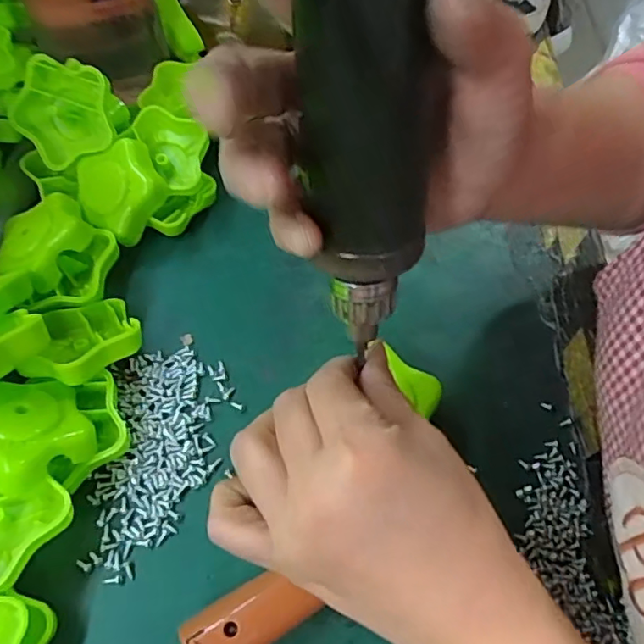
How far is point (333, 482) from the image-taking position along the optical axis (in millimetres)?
182

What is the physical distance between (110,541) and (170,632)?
0.176 feet

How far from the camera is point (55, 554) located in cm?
28.6

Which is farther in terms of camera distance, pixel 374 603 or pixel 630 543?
pixel 630 543

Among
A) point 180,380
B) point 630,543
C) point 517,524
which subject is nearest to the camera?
point 630,543

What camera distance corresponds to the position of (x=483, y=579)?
7.39 inches

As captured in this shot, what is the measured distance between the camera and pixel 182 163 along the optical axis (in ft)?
1.296

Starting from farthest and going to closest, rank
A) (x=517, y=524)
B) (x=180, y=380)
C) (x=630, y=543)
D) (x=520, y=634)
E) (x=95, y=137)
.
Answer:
(x=95, y=137), (x=180, y=380), (x=517, y=524), (x=630, y=543), (x=520, y=634)

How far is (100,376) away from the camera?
1.040 ft

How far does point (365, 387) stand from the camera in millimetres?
236

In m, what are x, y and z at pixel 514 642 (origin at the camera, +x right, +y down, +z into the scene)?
(0.061, 0.101, 0.182)

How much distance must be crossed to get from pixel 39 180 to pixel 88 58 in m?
0.177

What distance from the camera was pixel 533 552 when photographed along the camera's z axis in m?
0.298

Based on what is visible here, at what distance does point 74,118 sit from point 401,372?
0.267m

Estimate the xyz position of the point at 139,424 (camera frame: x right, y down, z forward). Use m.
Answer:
(-0.103, 0.058, 0.323)

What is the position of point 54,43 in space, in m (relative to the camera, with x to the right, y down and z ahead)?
(-0.213, -0.221, 0.452)

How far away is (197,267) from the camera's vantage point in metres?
0.377

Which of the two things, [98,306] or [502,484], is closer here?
[502,484]

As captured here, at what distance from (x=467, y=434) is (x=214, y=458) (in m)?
0.143

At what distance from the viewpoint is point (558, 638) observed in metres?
0.184

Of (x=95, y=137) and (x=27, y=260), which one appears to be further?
(x=95, y=137)

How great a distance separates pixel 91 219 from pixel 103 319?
0.229 feet

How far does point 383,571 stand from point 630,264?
154 millimetres
